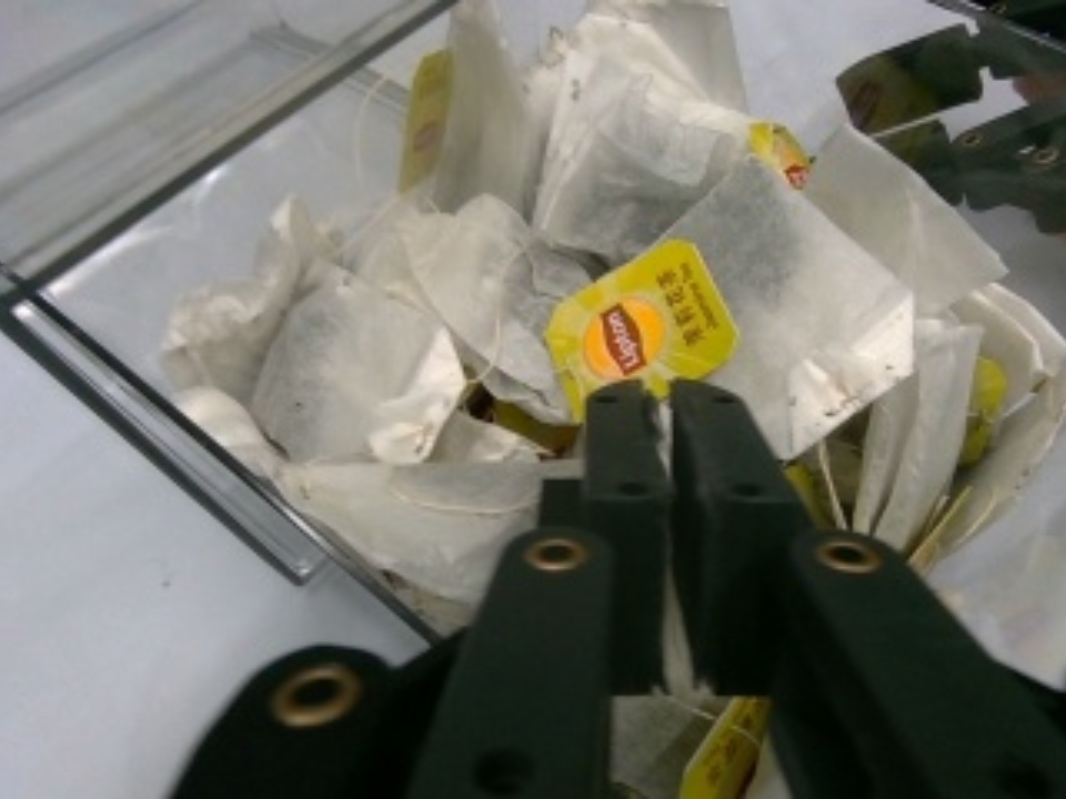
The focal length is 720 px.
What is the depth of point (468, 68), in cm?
14.9
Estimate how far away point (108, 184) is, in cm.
24.8
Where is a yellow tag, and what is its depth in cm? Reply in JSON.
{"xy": [641, 327], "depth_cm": 12.7}
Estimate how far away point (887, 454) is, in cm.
11.5
